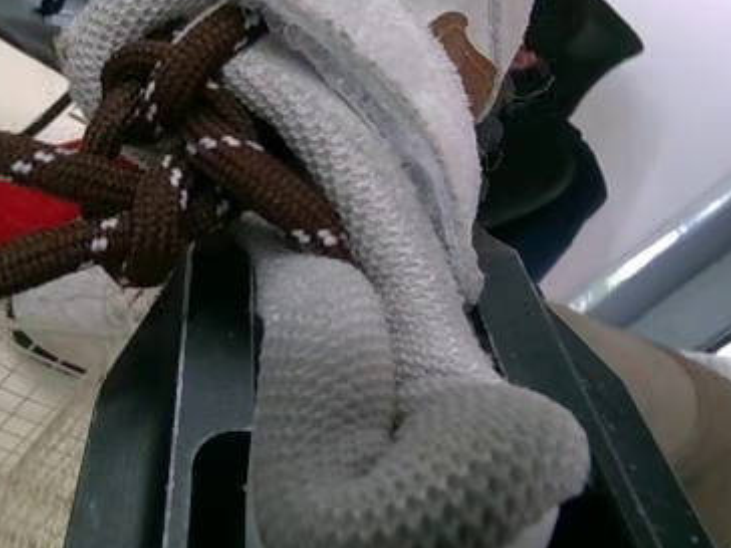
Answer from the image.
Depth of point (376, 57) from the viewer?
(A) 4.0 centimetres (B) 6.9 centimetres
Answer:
(B)
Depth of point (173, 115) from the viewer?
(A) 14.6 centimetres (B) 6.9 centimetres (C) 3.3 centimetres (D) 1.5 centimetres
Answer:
(B)
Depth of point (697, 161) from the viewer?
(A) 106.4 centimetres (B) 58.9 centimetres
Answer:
(A)
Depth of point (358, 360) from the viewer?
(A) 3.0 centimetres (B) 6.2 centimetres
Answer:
(B)
